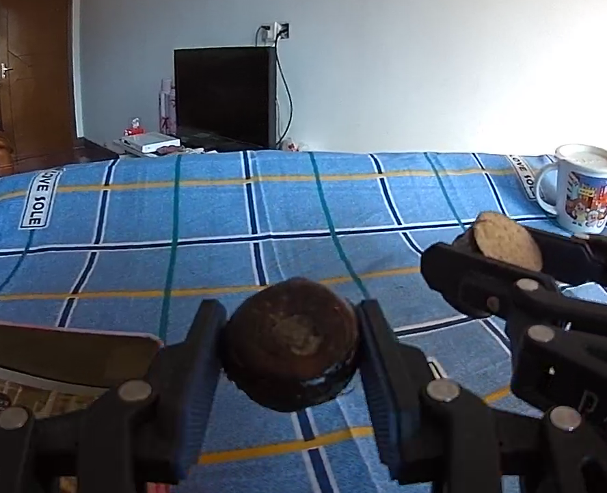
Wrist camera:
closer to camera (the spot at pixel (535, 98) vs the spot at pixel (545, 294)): the spot at pixel (545, 294)
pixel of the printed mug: (585, 198)
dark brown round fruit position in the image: (292, 347)
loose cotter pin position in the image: no loose cotter pin in this image
